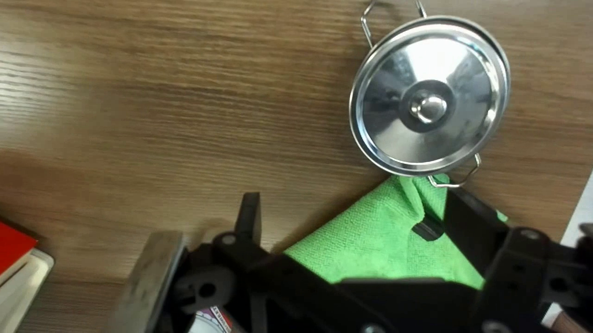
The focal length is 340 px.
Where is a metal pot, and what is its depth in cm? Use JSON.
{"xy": [431, 87], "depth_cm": 22.5}
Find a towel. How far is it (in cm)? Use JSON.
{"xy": [365, 245], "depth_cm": 28.2}
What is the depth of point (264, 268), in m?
0.091
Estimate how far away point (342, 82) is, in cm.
25.2
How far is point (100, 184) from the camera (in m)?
0.286
